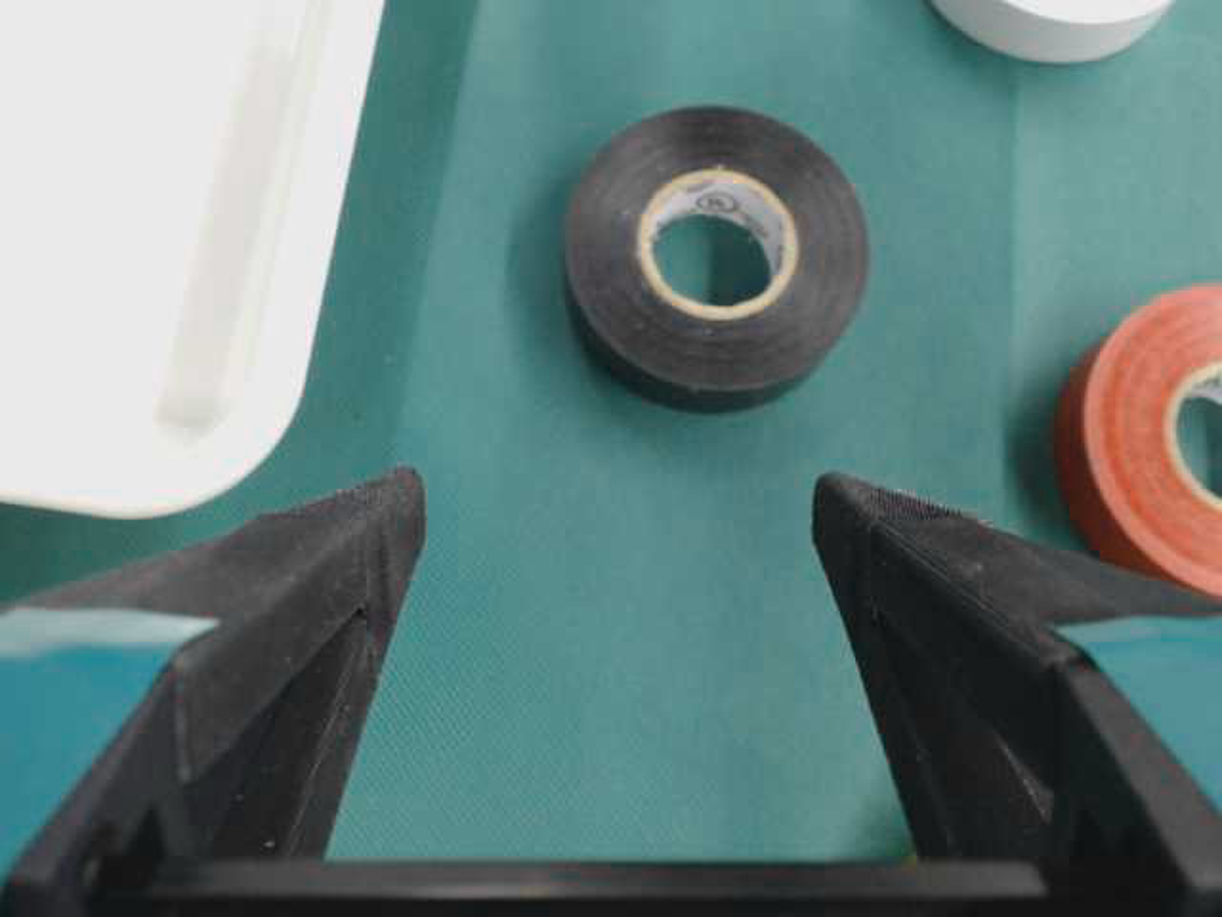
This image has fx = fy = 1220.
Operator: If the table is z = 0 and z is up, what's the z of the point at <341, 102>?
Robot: 4.4 centimeters
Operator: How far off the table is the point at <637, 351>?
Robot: 1.7 centimeters
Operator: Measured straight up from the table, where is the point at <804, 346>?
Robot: 1.7 centimeters
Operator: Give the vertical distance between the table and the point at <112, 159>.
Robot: 0.0 centimeters
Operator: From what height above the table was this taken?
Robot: 26.9 centimeters
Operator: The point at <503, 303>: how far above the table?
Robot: 0.0 centimeters
